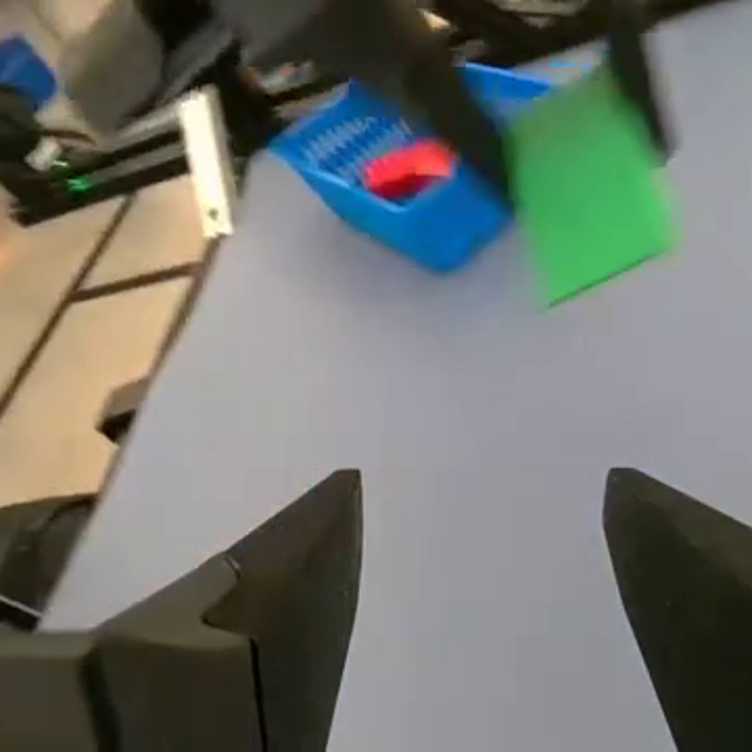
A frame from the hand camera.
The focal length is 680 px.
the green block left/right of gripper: right
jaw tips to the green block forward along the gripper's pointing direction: 6.2 cm
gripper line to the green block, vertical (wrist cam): 4.8 cm up
